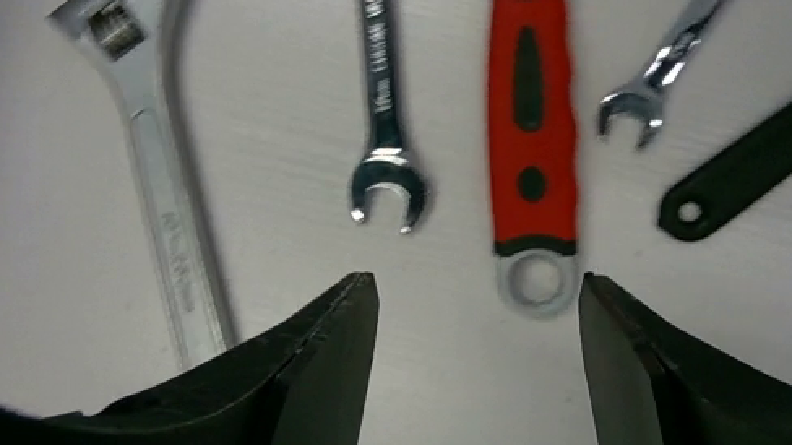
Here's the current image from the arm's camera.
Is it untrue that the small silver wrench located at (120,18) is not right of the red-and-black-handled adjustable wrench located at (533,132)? No
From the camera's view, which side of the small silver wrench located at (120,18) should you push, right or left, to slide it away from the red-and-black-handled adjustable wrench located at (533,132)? Right
